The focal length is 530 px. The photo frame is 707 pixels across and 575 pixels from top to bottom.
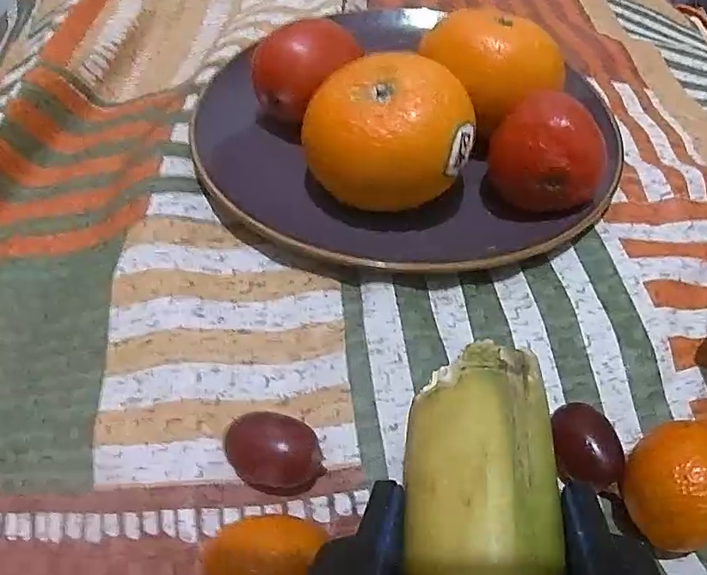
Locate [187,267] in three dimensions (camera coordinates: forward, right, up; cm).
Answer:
(18.4, -6.0, 0.8)

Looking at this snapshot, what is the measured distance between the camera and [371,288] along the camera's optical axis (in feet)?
0.587

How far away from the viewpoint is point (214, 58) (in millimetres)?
272

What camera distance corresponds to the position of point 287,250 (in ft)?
0.631

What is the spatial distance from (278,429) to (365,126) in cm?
10.1

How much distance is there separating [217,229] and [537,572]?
0.161 metres

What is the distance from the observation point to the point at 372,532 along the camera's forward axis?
0.094 meters

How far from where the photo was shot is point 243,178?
203mm

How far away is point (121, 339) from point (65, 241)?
6.9cm

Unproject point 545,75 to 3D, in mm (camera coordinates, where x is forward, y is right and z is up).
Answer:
(201, 75, 92)

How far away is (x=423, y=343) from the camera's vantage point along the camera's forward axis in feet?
0.537

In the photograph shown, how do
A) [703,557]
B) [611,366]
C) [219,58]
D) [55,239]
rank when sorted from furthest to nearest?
1. [219,58]
2. [55,239]
3. [611,366]
4. [703,557]

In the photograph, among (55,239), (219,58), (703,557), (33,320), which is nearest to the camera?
(703,557)

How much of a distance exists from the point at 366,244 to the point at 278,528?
0.107 metres

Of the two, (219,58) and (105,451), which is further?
(219,58)

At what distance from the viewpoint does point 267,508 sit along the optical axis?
134mm

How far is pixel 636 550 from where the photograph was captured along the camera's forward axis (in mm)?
76

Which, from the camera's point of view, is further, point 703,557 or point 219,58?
point 219,58

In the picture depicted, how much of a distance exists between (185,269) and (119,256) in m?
0.030

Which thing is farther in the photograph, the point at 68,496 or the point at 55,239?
the point at 55,239

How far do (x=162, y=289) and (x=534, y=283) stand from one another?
13.1cm

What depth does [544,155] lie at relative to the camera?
176mm

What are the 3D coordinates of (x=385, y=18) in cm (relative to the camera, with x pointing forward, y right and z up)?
(27.8, 1.0, 15.5)
